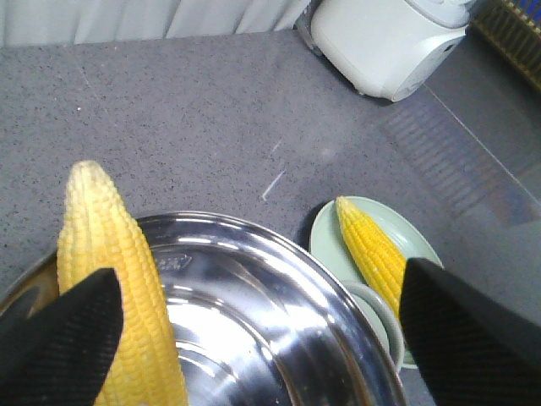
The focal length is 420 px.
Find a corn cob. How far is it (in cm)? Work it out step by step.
Position in the image: (378, 258)
Opposite edges: (357, 266), (390, 240)
Apparent size = √((390 − 357)² + (266 − 240)²) = 42 px
True size ≈ 4.6 cm
Distance = focal length × true size ÷ apparent size = 420 × 4.6 ÷ 42 = 46.0 cm
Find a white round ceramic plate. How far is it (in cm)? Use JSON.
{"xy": [327, 245], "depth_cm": 48.0}
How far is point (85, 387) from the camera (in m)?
0.10
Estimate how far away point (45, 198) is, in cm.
36.1
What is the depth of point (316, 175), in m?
0.56
